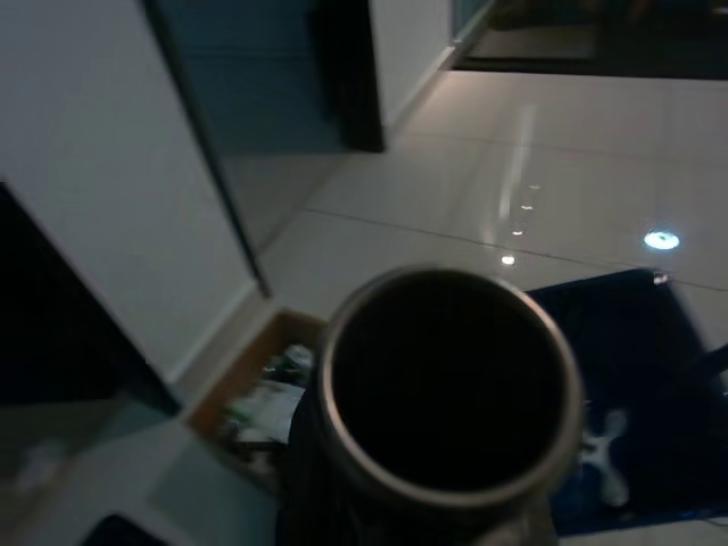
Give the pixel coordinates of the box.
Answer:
(251,399)

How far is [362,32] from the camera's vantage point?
1054 millimetres

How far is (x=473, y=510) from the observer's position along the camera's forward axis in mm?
68

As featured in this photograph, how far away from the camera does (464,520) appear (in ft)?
0.227

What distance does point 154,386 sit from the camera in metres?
0.761

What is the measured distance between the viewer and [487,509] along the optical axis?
0.223ft

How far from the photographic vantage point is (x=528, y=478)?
0.231 ft
